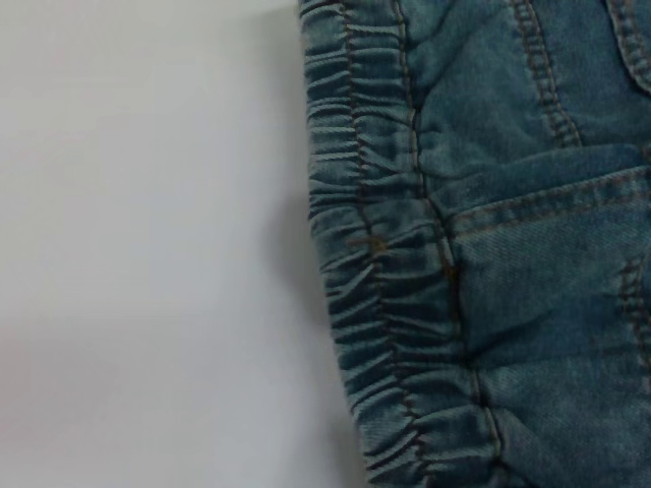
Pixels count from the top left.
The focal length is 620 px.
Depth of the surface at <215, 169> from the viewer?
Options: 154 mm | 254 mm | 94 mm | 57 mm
254 mm
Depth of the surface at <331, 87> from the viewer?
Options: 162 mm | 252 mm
252 mm
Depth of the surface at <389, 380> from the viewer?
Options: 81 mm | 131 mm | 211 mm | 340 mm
211 mm
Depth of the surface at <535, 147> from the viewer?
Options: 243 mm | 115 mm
243 mm
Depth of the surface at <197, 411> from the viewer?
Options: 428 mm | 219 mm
219 mm
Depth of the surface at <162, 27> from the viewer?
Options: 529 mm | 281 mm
281 mm
